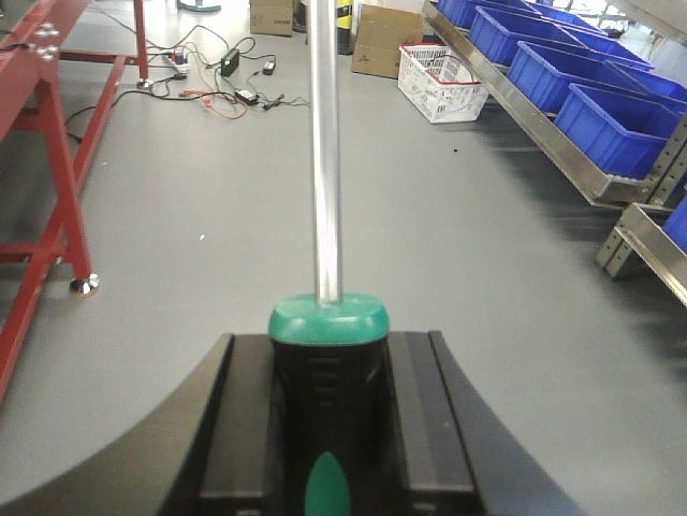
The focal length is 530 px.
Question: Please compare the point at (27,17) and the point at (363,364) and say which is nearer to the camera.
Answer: point at (363,364)

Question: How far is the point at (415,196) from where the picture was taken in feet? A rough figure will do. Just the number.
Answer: 7

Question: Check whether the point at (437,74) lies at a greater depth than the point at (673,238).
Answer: Yes

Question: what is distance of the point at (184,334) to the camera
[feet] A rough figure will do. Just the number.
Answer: 5

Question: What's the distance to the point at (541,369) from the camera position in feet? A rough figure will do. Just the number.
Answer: 5

